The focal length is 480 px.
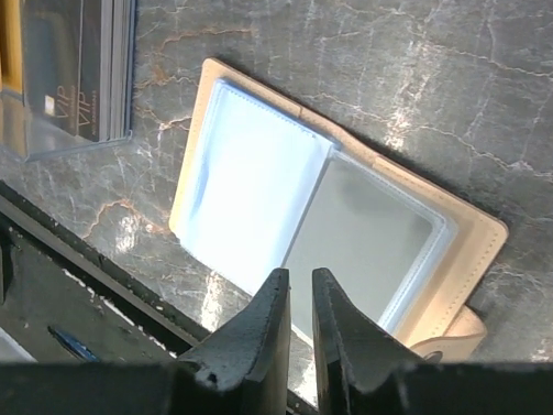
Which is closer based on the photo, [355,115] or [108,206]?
[355,115]

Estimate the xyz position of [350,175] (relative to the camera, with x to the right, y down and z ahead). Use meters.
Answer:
(0.031, -0.013, 0.197)

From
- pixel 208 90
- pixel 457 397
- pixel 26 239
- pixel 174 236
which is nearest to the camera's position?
pixel 457 397

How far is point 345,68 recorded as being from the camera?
19.9 cm

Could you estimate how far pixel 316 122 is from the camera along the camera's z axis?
212 mm

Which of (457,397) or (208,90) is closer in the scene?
(457,397)

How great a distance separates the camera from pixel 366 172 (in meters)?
0.191

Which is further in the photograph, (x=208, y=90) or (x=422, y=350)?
(x=208, y=90)

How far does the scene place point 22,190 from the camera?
380mm

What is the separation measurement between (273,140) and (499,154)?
0.318 ft

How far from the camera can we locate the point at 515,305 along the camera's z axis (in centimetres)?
18.0

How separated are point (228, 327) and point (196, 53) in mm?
182

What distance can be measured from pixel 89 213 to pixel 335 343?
28.5 centimetres

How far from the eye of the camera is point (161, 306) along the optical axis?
317mm

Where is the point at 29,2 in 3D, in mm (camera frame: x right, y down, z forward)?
(-139, -115, 279)

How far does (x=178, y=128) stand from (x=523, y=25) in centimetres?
17.4

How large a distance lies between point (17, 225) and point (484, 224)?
1.209 ft

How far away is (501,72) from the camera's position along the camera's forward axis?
164 millimetres

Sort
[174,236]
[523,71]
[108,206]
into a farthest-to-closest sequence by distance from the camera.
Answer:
[108,206], [174,236], [523,71]

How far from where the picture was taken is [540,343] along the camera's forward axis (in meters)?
0.177

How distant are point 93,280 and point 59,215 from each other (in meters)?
0.054

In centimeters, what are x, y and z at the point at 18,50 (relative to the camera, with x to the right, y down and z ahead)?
(-16.8, -10.2, 32.2)

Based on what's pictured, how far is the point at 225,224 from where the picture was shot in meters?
0.251
